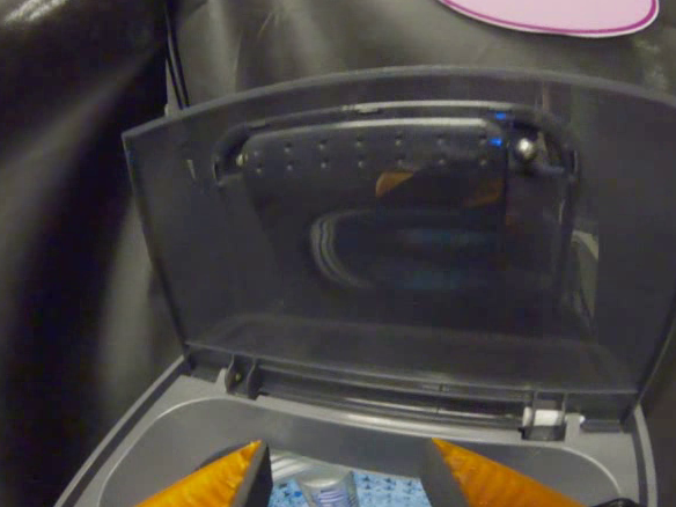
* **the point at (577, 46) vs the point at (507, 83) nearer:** the point at (507, 83)
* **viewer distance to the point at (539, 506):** 0.072 meters
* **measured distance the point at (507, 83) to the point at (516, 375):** 0.180 meters
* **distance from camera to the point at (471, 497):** 0.086 meters
